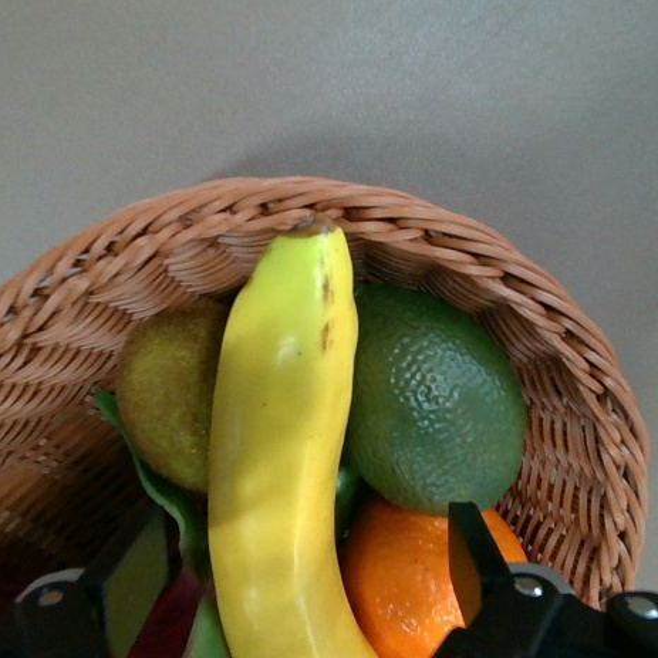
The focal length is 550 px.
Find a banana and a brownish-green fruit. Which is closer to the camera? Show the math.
Banana: pixel (287, 353), depth: about 13.8 cm
Brownish-green fruit: pixel (171, 356), depth: about 17.2 cm
Depths: 13.8 < 17.2
Closer: banana
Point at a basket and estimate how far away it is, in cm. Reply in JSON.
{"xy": [9, 476], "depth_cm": 21.5}
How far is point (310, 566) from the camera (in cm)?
15.5
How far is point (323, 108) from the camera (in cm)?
21.1
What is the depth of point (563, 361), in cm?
17.2
